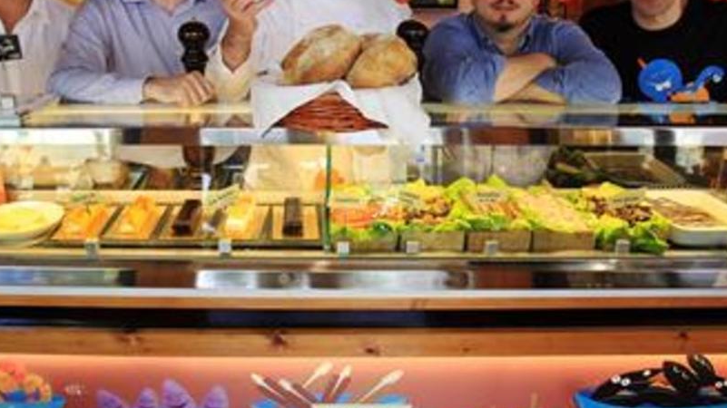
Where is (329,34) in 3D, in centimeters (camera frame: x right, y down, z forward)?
(-11, -53, 234)

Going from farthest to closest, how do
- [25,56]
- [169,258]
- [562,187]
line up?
1. [25,56]
2. [562,187]
3. [169,258]

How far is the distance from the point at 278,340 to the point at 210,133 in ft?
2.16

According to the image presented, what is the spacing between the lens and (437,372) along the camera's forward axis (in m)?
2.42

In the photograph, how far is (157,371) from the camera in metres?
2.34

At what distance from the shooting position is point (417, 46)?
243 centimetres

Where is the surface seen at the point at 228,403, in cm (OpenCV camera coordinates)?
(-43, 63, 241)

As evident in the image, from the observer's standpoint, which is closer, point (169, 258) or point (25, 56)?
point (169, 258)

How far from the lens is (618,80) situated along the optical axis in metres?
2.81

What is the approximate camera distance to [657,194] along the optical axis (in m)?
2.70

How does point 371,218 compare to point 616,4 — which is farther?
point 616,4

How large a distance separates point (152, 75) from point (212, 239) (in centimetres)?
112

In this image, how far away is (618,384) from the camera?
2480 mm

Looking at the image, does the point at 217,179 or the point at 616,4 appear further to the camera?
the point at 616,4

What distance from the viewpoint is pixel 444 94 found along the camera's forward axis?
267cm

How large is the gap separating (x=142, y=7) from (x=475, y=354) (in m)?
2.01

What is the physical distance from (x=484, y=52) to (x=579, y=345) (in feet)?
3.72

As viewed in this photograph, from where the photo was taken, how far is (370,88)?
231 cm

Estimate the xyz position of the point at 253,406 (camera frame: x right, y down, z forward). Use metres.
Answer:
(-0.35, 0.64, 2.41)

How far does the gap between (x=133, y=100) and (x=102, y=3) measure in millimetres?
787

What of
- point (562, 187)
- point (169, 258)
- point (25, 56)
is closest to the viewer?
point (169, 258)

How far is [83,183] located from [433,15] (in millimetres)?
8707

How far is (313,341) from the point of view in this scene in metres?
2.30
